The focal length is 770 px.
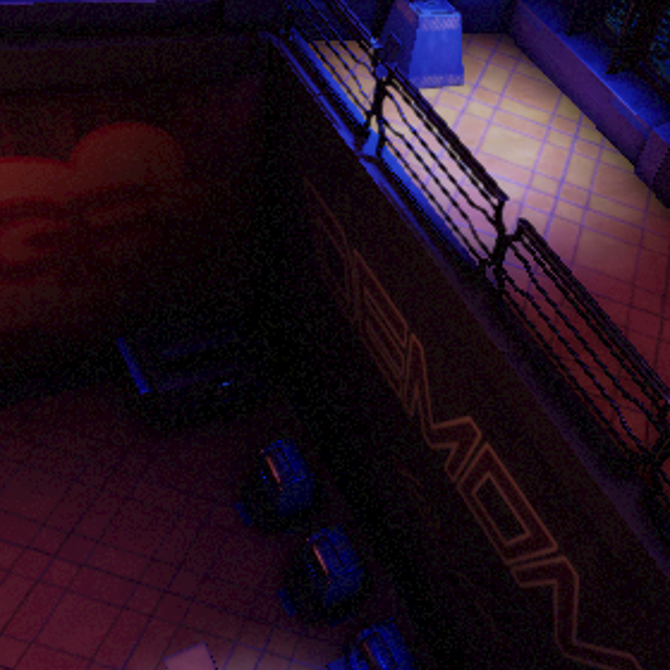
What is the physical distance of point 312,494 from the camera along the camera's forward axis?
1309cm

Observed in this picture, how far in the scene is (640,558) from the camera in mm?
6780

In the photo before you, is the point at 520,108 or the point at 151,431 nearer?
the point at 520,108

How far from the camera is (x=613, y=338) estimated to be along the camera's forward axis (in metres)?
6.81

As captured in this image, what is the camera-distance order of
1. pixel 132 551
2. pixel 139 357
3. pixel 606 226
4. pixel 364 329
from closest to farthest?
pixel 606 226
pixel 364 329
pixel 132 551
pixel 139 357

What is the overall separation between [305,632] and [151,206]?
23.7 feet

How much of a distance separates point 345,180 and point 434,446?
3821 millimetres

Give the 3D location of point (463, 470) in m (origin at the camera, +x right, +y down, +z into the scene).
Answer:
(1.72, 1.80, 9.91)

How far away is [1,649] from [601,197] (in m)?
10.8

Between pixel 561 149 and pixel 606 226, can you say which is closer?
pixel 606 226

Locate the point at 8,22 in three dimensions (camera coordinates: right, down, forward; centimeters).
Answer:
(-381, -372, 1127)

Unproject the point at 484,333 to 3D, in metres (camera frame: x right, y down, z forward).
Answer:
(1.71, 0.00, 8.54)

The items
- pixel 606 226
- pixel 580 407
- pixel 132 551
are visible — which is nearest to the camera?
pixel 580 407

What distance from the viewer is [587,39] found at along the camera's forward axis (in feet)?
41.7

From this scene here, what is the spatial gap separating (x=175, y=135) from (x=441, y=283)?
18.4 ft

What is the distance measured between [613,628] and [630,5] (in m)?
9.63

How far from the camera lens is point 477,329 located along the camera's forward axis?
341 inches

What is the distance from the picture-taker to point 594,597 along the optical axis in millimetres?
7697

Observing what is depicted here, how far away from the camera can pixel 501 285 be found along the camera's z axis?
27.7ft

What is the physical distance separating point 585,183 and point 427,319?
3605mm

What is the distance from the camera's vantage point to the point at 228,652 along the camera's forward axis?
1173 centimetres

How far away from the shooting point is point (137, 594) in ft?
40.5

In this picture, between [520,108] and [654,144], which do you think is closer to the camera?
[654,144]
